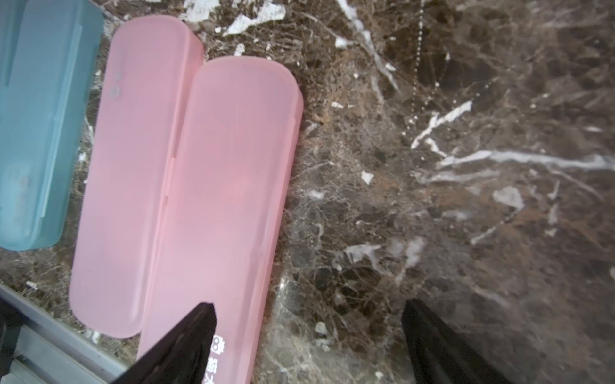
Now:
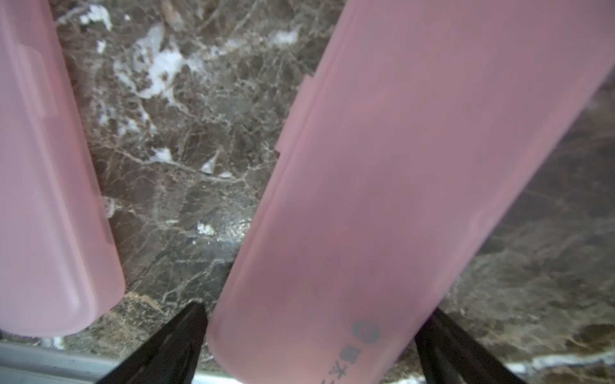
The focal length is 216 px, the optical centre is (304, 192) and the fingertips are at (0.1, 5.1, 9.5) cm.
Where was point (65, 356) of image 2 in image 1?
[95, 350]
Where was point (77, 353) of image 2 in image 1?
[104, 351]
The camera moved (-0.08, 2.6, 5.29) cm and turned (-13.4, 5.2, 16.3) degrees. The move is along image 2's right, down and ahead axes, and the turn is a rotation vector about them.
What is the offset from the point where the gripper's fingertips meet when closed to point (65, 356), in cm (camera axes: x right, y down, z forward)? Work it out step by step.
Match in image 1: (95, 350)
Lens distortion: small, but non-square pixels can throw off triangulation
Estimated depth: about 13.6 cm
Right of the camera: about -15.1 cm
Down from the camera: about 9.7 cm
From the fingertips = (right, down, depth) - fingertips = (-15.1, 9.7, 13.6) - (0.1, 5.1, 9.5) = (-15.2, 4.6, 4.1) cm
If I closed now, would that point be between the fingertips? no
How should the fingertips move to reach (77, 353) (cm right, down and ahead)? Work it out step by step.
Match in image 1: (104, 351)
Lens distortion: small
Without the rotation = (104, 351) rotated by (13.4, -5.2, -16.3) degrees = (144, 338)
Shift in x = 144 - 77 = 67 px
Pixels from centre = 144 - 304 = -160 px
Depth = (focal length * move right - pixels from centre * move ahead) / shift = (216 * (-0.08) - (-160) * 5.29) / 67 = (-17.28 - (-846.4)) / 67 = 829.12 / 67 = 12.4 cm
Right of the camera: about -13.1 cm
Down from the camera: about 8.7 cm
From the fingertips = (right, down, depth) - fingertips = (-13.1, 8.7, 12.4) - (0.1, 5.1, 9.5) = (-13.2, 3.6, 2.9) cm
If I closed now, would that point be between the fingertips? no
